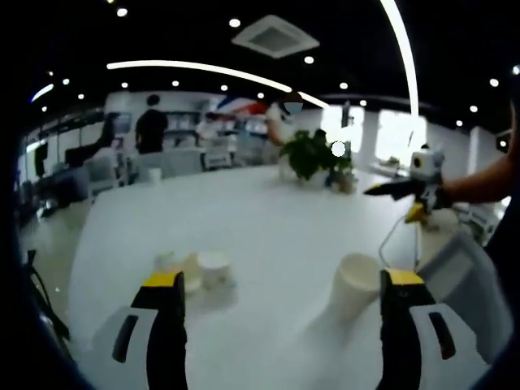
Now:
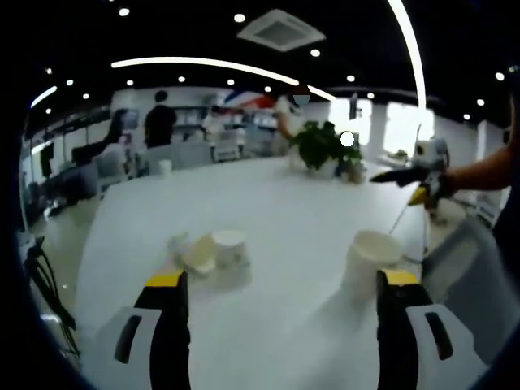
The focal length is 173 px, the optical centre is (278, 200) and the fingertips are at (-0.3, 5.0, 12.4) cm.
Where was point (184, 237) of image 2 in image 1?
[170, 256]
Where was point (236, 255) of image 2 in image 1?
[221, 277]
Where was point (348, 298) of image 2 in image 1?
[334, 318]
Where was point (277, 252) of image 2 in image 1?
[264, 270]
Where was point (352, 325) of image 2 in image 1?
[338, 343]
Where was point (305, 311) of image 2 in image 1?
[292, 330]
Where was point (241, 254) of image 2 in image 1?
[226, 276]
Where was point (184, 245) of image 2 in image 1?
[170, 263]
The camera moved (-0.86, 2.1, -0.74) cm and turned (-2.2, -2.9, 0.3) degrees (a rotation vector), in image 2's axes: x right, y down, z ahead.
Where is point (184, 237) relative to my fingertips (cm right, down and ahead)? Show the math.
In image 1: (170, 256)
Lens distortion: too large to triangulate
Depth by eye ~ 24.2 cm
Right of the camera ~ -14.9 cm
Down from the camera ~ 6.0 cm
From the fingertips = (right, down, depth) - fingertips = (-14.9, 6.0, 24.2) - (-0.3, 5.0, 12.4) = (-14.6, 1.0, 11.8) cm
Between the fingers? no
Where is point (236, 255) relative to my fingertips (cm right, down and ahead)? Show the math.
In image 1: (221, 277)
Lens distortion: too large to triangulate
Depth by eye ~ 22.4 cm
Right of the camera ~ -5.7 cm
Down from the camera ~ 7.6 cm
From the fingertips = (right, down, depth) - fingertips = (-5.7, 7.6, 22.4) - (-0.3, 5.0, 12.4) = (-5.4, 2.6, 10.0) cm
Between the fingers? no
